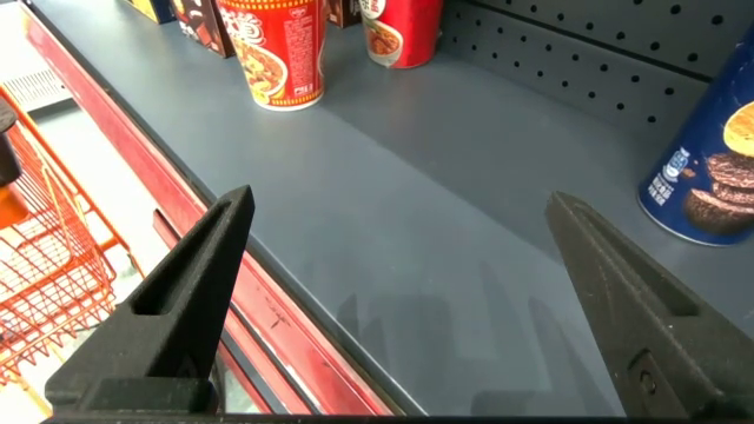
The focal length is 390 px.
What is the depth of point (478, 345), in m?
0.21
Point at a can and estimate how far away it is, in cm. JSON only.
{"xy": [276, 27], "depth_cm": 30.2}
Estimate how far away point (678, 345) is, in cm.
6.9
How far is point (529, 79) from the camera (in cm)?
38.1
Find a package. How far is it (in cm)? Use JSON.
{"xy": [203, 33], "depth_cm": 41.5}
